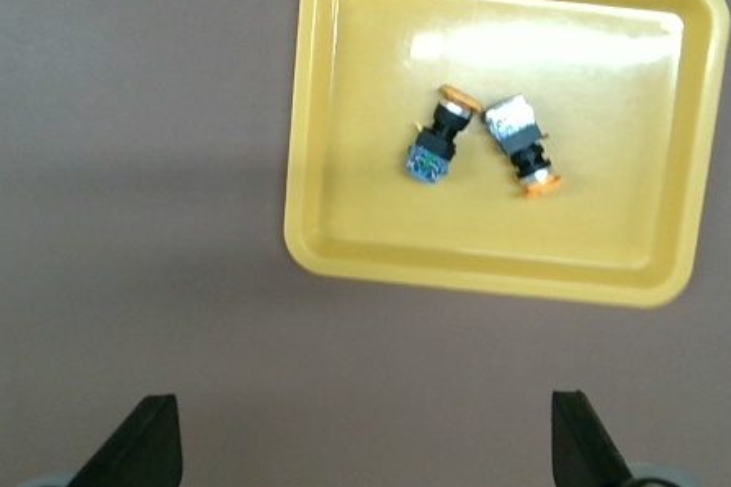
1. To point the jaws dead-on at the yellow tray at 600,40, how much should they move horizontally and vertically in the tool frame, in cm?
right by 17.2, then up by 12.8
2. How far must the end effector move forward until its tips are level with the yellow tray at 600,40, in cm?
36.7
